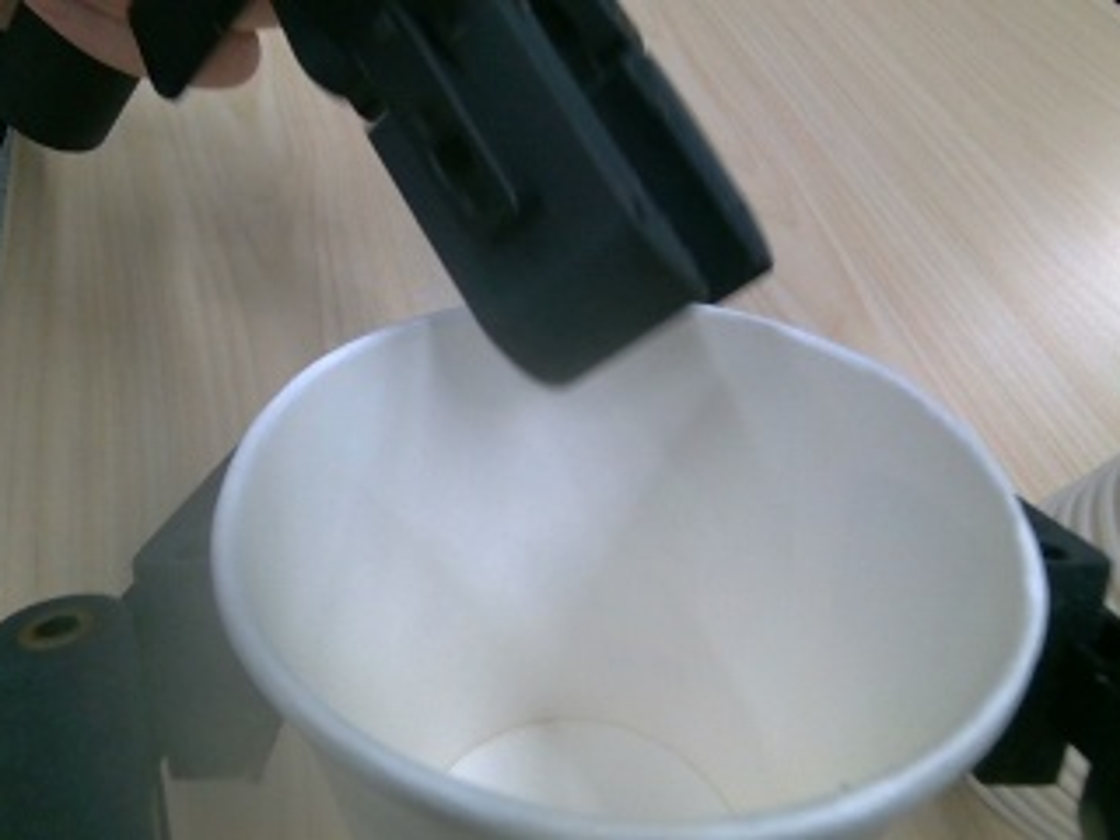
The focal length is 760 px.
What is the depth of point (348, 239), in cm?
23.5
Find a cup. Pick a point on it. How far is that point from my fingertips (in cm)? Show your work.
Where the fingertips would meet: at (570, 463), depth ~ 11.2 cm
Cup: at (631, 603), depth ~ 10.2 cm
Ahead = object depth - fingertip depth = 10.2 - 11.2 = -1.0 cm
Right of the fingertips ~ 0.8 cm
Down from the fingertips ~ 1.8 cm
Total distance = sqrt(ahead**2 + right**2 + down**2) = sqrt((-1.0)**2 + 0.8**2 + 1.8**2) = 2.2 cm
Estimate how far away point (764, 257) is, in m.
0.113
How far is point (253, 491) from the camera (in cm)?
7.0
